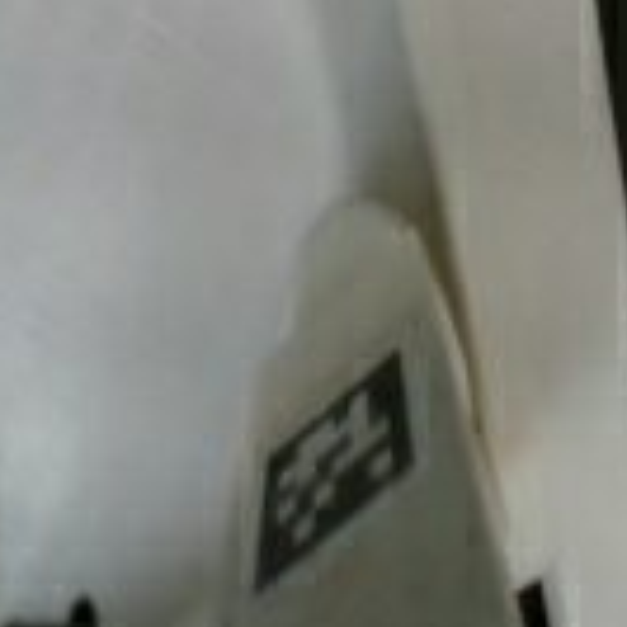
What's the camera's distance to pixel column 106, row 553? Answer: 15.9 cm.
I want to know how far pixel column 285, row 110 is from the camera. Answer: 14.2 cm.
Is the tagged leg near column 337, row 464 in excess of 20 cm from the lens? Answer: No.
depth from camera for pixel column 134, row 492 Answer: 15.7 cm.
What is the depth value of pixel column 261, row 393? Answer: 11.7 cm.
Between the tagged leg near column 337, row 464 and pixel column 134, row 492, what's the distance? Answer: 7.8 cm.
